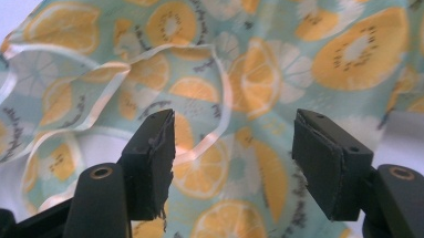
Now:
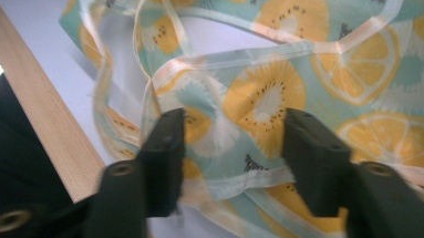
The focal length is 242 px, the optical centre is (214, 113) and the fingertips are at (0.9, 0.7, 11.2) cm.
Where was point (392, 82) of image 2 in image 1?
[227, 178]
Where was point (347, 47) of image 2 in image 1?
[197, 154]
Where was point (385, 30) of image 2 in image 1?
[217, 142]
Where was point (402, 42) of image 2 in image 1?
[228, 149]
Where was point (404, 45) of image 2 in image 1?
[230, 152]
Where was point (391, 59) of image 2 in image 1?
[224, 162]
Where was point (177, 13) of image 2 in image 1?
[76, 137]
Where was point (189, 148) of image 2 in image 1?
out of view
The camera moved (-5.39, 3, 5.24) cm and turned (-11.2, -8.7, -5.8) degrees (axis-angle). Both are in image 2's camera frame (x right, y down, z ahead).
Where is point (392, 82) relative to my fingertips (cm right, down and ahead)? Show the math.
In image 1: (227, 178)
Lens distortion: small
Without the rotation = (227, 178) rotated by (11.2, 8.7, 5.8) degrees = (259, 133)
Parallax in x = 259 − 392 = -133 px
Pixels from centre = 259 − 214 = 45 px
Depth = (focal length × move right − pixels from centre × move ahead) / parallax = (242 × (-5.39) − 45 × 5.24) / (-133) = (-1304.38 − 235.8) / (-133) = -1540.18 / (-133) = 11.6 cm
Right of the camera ≈ 8.7 cm
Down from the camera ≈ -1.5 cm
From the fingertips = (right, down, depth) − fingertips = (8.7, -1.5, 11.6) − (0.9, 0.7, 11.2) = (7.8, -2.2, 0.4) cm
Between the fingers? no
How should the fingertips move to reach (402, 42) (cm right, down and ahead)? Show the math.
In image 1: (228, 149)
Lens distortion: small
Without the rotation = (228, 149) rotated by (11.2, 8.7, 5.8) degrees = (264, 105)
Parallax in x = 264 − 402 = -138 px
Pixels from centre = 264 − 214 = 50 px
Depth = (focal length × move right − pixels from centre × move ahead) / parallax = (242 × (-5.39) − 50 × 5.24) / (-138) = (-1304.38 − 262) / (-138) = -1566.38 / (-138) = 11.4 cm
Right of the camera = (x − centre x) × depth / focal length = (402 − 214) × 11.4 / 242 = 8.9 cm
Down from the camera = (y − centre y) × depth / focal length = (42 − 113) × 11.4 / 242 = -3.3 cm
From the fingertips = (right, down, depth) − fingertips = (8.9, -3.3, 11.4) − (0.9, 0.7, 11.2) = (8.0, -4.0, 0.2) cm
Between the fingers? no
